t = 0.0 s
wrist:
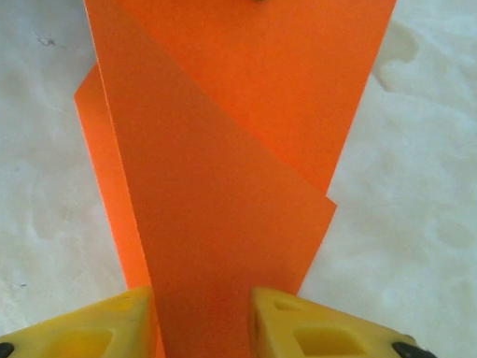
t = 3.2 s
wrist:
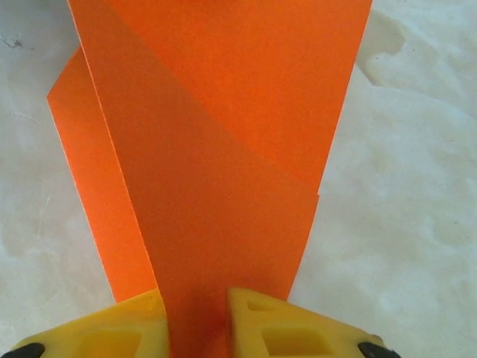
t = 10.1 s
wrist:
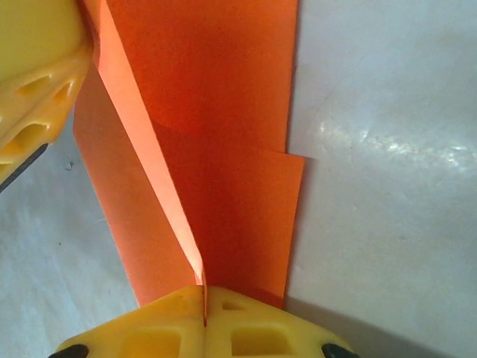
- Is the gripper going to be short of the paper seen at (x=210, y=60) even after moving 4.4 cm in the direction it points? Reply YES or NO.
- NO
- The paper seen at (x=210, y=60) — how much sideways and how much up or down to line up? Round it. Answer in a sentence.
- The horizontal and vertical correction to target the paper seen at (x=210, y=60) is 0 cm right and 6 cm up.
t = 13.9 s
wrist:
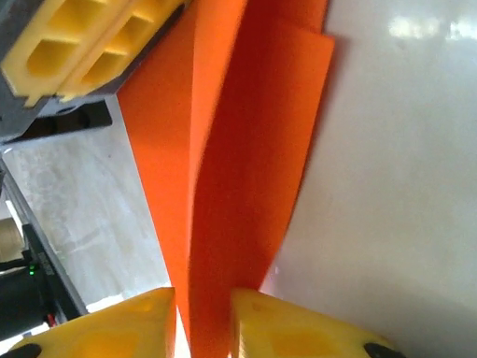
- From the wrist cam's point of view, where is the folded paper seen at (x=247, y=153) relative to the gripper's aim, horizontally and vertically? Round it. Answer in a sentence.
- To face the folded paper seen at (x=247, y=153) head-on, the hand should translate 1 cm right and 4 cm up.
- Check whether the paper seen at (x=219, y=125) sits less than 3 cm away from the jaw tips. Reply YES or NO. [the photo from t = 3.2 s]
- NO
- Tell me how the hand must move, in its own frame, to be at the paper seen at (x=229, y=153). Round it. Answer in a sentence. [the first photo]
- Getting the fingertips onto the paper seen at (x=229, y=153) requires moving 1 cm right, 3 cm up and 2 cm forward.
